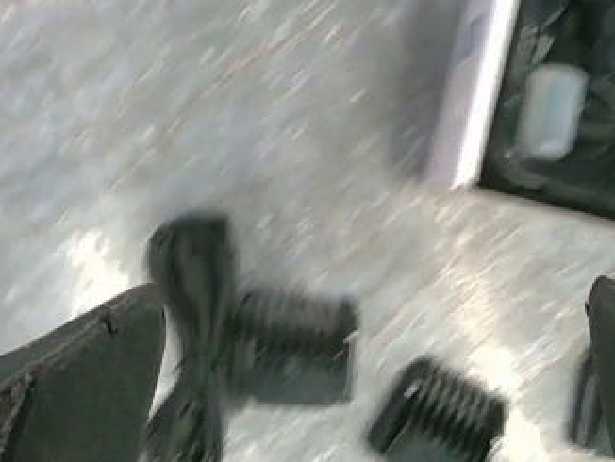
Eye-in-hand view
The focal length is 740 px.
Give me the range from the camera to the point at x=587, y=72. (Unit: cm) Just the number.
25.9
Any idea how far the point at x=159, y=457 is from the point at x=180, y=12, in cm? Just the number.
17.5
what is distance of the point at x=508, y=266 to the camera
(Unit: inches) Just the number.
12.4
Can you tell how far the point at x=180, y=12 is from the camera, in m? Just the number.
0.299
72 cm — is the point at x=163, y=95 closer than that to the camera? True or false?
True.
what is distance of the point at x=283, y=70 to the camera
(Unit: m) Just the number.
0.303
